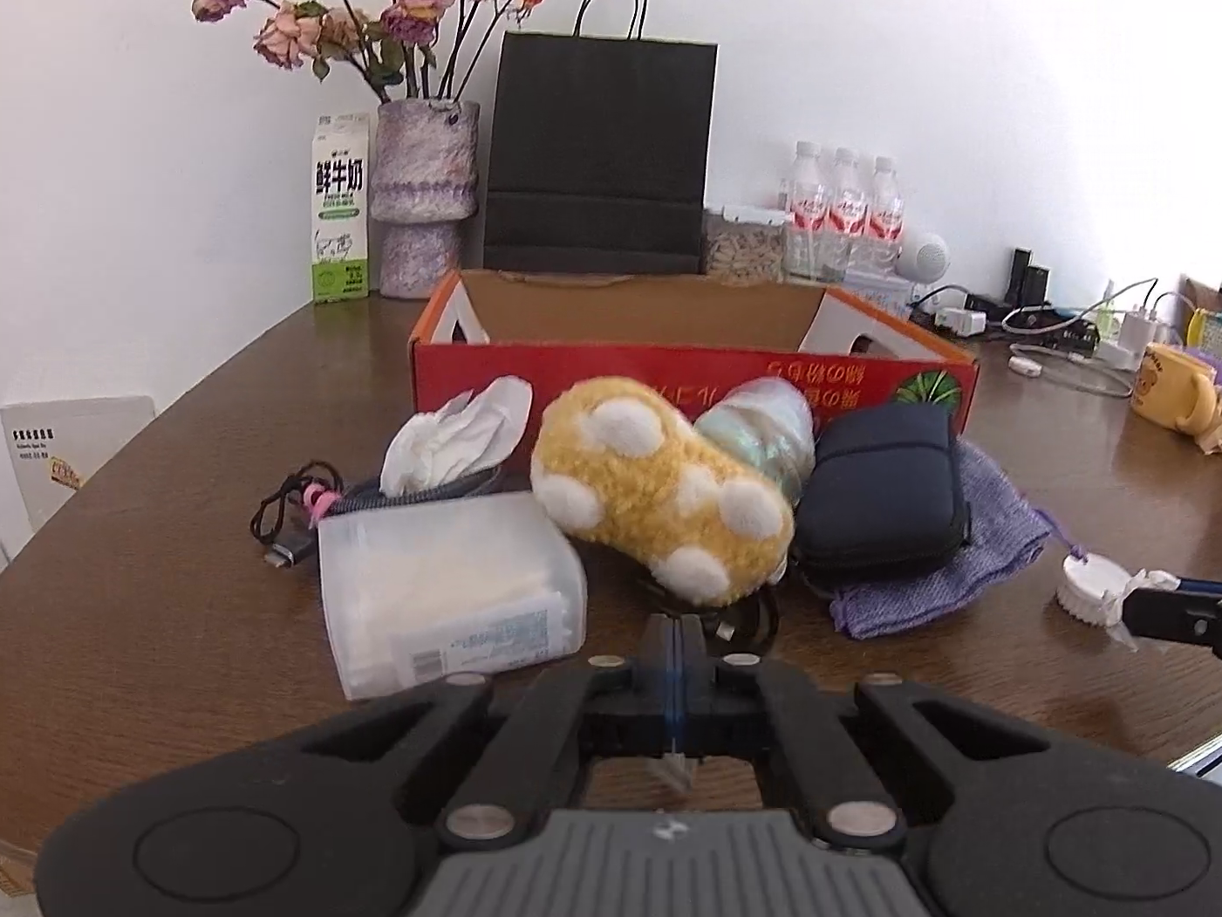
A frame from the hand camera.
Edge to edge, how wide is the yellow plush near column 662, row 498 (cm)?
Roughly 5.2 centimetres.
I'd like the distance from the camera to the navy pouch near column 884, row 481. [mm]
Roughly 264 millimetres.
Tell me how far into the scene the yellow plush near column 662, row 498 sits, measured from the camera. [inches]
Roughly 8.8 inches.
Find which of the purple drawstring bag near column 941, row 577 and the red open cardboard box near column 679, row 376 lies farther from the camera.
The red open cardboard box.
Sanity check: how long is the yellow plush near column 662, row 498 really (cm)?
Roughly 10.2 centimetres.
